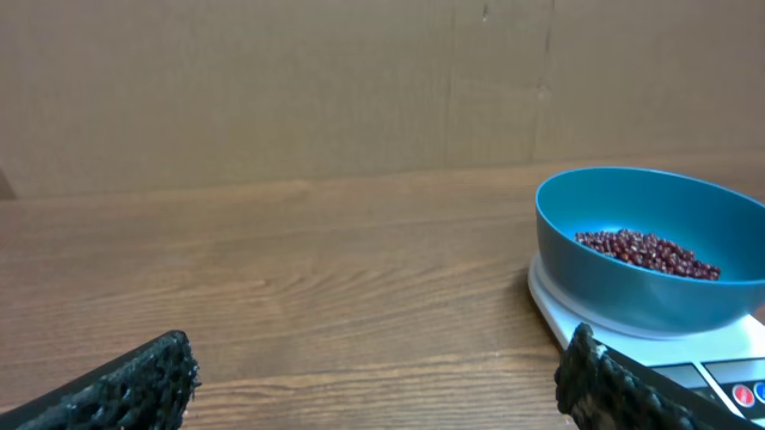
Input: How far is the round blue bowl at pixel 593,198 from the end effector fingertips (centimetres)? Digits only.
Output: 34.4
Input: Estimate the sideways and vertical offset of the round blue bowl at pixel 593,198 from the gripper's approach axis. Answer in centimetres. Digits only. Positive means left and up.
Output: -20.1, -7.5
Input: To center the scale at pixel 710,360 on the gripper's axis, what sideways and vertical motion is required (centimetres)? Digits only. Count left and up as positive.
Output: -23.1, -13.7
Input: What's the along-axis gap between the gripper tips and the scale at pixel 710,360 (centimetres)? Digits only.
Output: 12.8
